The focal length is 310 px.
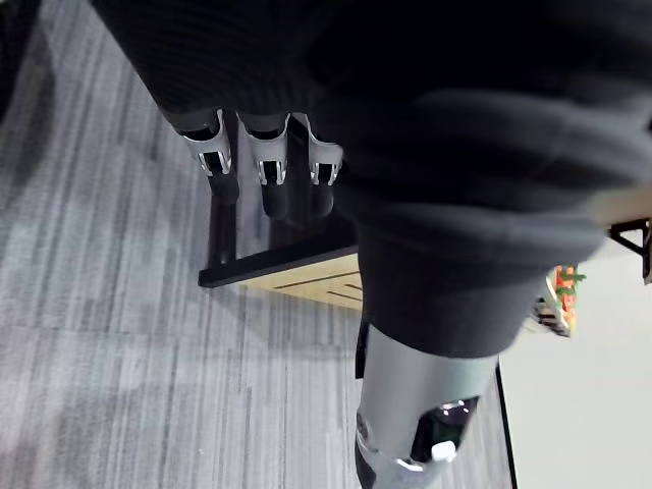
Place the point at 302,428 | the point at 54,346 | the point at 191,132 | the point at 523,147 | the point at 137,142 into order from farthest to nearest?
1. the point at 302,428
2. the point at 137,142
3. the point at 54,346
4. the point at 191,132
5. the point at 523,147

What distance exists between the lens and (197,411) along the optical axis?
652 millimetres

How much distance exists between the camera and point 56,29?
22.91 inches

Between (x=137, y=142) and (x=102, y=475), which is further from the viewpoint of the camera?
(x=137, y=142)

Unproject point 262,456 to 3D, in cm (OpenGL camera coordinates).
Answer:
(-16.9, -48.8, -75.0)

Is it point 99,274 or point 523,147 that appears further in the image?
point 99,274

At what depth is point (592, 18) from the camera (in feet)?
0.100

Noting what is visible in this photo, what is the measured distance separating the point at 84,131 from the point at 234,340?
1.727ft

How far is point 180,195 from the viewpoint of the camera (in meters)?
0.718

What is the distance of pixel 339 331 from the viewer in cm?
106.7

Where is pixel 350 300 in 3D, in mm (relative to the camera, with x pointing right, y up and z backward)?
(62, -156, -1050)

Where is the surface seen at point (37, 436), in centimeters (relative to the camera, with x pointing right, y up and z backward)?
(-44.5, -27.5, -46.3)

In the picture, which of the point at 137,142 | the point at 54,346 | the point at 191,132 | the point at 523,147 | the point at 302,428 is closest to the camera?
the point at 523,147

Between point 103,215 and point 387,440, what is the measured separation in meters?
0.698

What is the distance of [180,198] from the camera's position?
71.6cm

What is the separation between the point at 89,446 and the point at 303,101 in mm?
690

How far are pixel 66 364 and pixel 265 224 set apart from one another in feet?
1.733

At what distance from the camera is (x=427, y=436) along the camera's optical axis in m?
0.061

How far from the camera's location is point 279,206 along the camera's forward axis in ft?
0.655

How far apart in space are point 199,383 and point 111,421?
0.528 ft

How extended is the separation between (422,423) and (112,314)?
26.15 inches

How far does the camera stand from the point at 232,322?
75.7cm

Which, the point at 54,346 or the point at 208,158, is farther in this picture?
the point at 54,346
